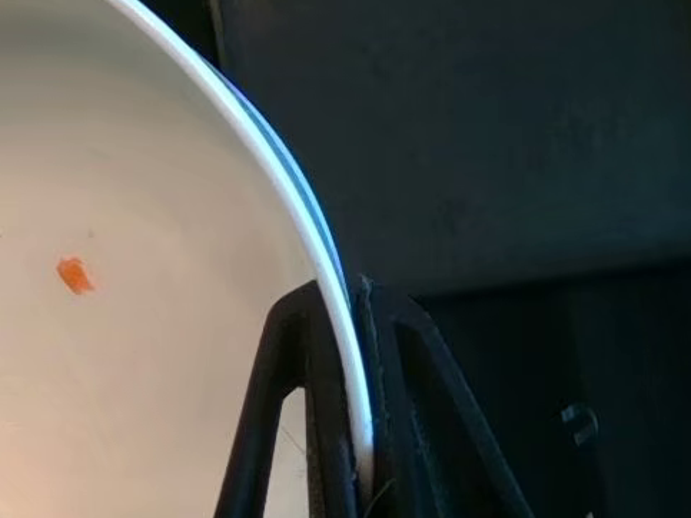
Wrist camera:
[request] Tell me by how much the point at (587, 86) is farther from the camera than the point at (6, 326).
[reply] 261 mm
[request] The point at (485, 63) is how far from the camera?
[reply] 433 mm
[request] Measure the point at (603, 312) to the point at (364, 159), straight line.
[reply] 123 mm
[request] Which one is deeper in the image, the point at (140, 339) or the point at (603, 312)?
[reply] The point at (603, 312)
[request] what is distance between the point at (610, 335) and the point at (587, 86)
[reply] 113 mm
